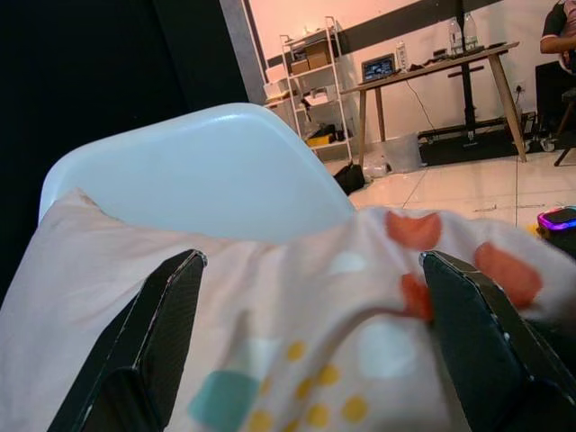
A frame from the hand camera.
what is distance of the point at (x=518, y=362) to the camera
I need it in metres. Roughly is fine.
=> About 0.07 metres
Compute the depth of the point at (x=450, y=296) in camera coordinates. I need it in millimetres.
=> About 95 millimetres
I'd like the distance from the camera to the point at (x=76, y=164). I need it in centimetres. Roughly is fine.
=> About 36 centimetres
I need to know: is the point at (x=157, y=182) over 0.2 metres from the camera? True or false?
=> True
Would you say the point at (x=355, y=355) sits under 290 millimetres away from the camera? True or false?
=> True
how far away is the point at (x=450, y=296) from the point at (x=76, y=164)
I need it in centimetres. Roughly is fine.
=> About 37 centimetres
